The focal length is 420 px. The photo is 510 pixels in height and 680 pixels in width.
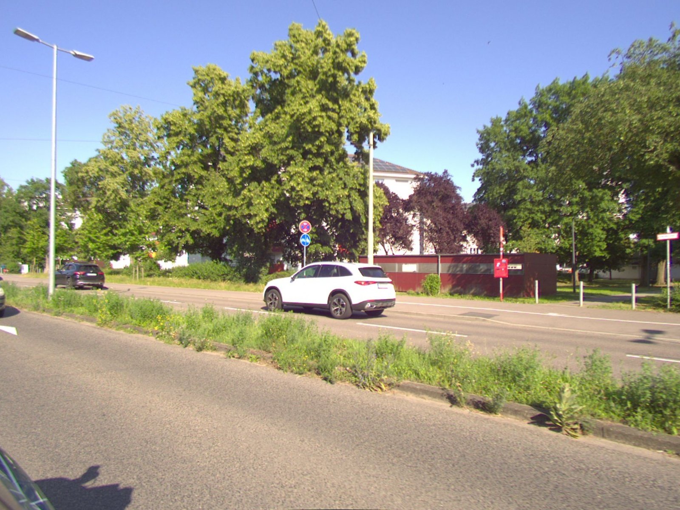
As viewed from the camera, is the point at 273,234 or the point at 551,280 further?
the point at 273,234

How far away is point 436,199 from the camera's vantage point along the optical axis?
36194 mm

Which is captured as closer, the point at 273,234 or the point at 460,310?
the point at 460,310

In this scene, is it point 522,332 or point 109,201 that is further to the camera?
point 109,201

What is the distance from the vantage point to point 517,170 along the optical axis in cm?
5067

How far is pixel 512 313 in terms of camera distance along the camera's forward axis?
13633 mm

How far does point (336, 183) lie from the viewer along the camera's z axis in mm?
27571

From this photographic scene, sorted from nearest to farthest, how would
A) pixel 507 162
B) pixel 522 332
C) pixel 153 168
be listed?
pixel 522 332 → pixel 153 168 → pixel 507 162

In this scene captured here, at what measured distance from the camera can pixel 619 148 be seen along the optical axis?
54.0ft

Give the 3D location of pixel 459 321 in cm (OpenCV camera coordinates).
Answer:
(351, 189, 1248)

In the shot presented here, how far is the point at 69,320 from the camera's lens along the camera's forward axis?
10.9 metres

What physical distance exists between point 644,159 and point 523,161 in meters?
37.5

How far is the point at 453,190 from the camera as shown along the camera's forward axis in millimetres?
35596

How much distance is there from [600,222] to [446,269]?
32.5 m

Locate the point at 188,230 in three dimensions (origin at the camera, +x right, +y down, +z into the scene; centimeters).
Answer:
(-1309, -201, 3671)

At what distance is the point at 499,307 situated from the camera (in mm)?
15110

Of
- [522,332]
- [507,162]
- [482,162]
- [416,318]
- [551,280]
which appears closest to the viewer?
[522,332]

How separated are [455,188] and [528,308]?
886 inches

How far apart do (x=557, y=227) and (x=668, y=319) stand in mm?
36682

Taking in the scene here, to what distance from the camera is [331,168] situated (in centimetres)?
2745

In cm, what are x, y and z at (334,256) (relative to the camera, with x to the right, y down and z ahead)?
(-43, 11, 3635)

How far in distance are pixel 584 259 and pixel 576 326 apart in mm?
48580

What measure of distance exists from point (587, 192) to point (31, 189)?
2841 inches
